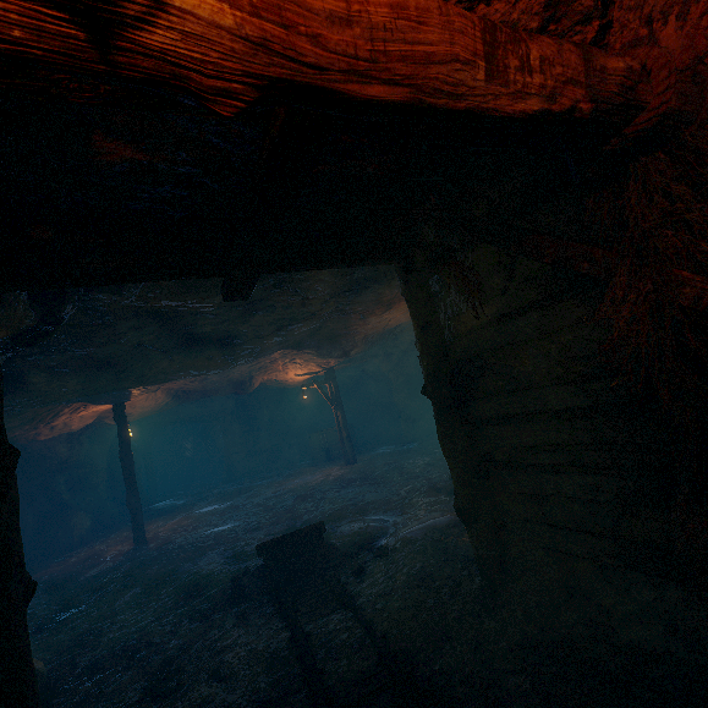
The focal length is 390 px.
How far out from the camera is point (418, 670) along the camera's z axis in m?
3.88

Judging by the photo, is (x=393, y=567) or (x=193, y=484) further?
(x=193, y=484)

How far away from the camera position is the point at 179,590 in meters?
7.67

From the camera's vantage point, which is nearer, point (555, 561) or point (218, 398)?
point (555, 561)

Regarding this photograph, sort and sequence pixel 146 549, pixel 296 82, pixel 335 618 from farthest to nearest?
pixel 146 549 → pixel 335 618 → pixel 296 82

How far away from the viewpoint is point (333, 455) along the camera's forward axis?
21849 mm

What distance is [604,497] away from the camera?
3.28 meters

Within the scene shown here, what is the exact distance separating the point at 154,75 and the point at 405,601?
5643 mm

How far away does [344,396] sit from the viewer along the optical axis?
25923 millimetres

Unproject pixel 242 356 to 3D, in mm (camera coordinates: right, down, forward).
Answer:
(-3045, 53, 10818)

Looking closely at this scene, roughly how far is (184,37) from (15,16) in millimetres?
360

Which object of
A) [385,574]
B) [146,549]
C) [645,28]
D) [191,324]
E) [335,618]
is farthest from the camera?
[146,549]

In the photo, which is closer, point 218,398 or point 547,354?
point 547,354

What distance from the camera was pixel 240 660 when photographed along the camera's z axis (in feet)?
15.1

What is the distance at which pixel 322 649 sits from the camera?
449cm

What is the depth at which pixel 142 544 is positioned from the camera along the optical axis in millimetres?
12979

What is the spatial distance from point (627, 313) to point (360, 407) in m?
23.0

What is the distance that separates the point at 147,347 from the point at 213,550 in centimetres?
535

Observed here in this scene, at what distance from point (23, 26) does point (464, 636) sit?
17.4 ft

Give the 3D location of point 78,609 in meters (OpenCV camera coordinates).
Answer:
(-5.63, 5.23, 8.23)

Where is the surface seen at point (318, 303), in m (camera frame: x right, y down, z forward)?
(-0.75, -1.08, 8.37)

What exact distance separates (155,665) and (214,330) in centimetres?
574

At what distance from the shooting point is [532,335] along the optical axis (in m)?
3.63
